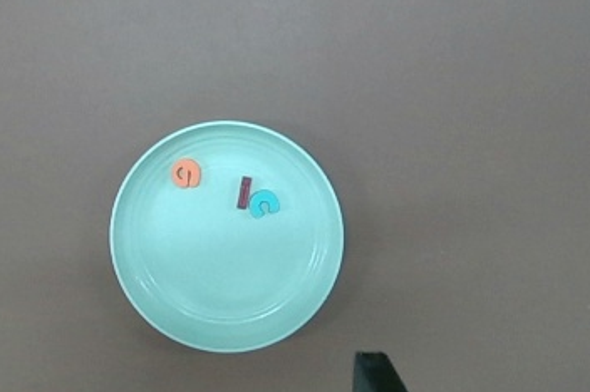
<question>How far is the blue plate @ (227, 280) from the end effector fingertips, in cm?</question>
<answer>41.0 centimeters</answer>
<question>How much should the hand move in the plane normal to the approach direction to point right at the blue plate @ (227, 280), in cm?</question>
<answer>2.9 centimeters to the right, then 11.1 centimeters down</answer>
